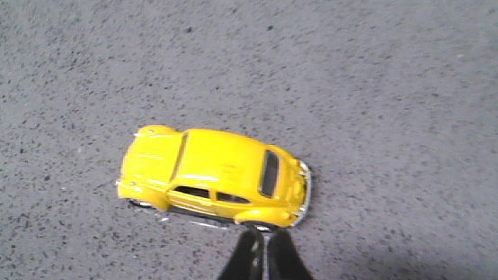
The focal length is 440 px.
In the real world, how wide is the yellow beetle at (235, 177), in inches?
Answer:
About 1.9in.
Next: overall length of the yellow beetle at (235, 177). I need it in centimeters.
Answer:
About 10.9cm.
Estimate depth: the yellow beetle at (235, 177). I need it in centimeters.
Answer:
About 23.0cm.
